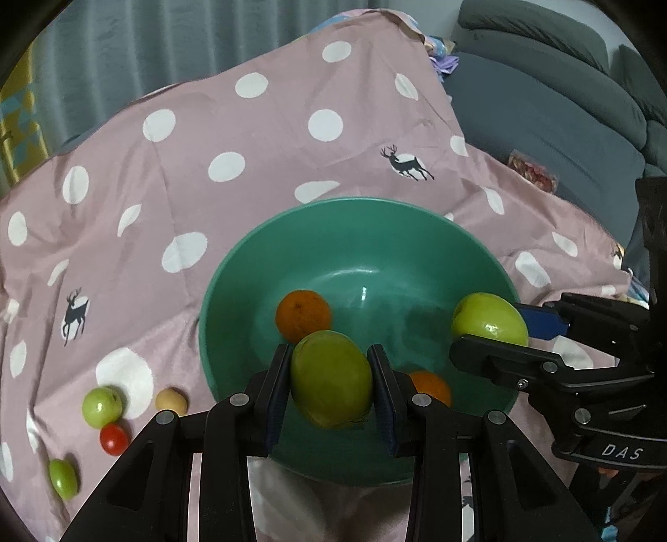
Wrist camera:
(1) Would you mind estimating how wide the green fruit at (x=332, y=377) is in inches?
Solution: 1.3 in.
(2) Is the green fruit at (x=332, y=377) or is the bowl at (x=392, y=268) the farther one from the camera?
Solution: The bowl.
